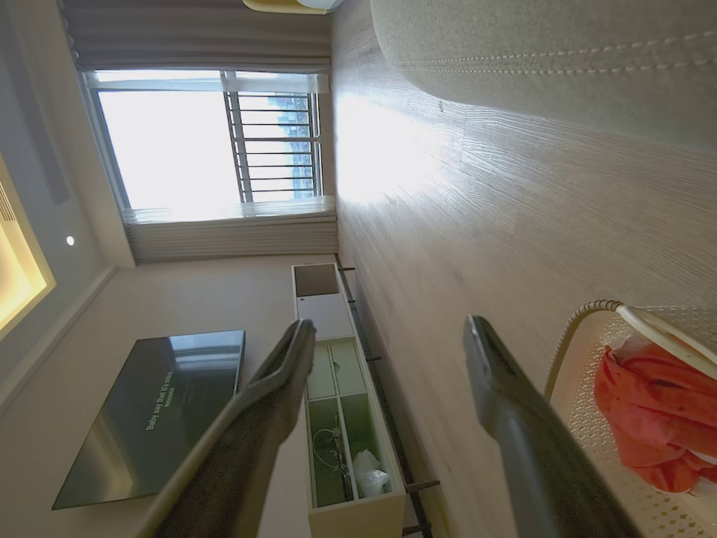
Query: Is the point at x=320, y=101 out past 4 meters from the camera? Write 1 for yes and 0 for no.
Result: 0
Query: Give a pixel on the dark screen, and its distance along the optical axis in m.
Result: x=155, y=410, 2.07 meters
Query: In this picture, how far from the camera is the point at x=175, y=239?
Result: 3.65 meters
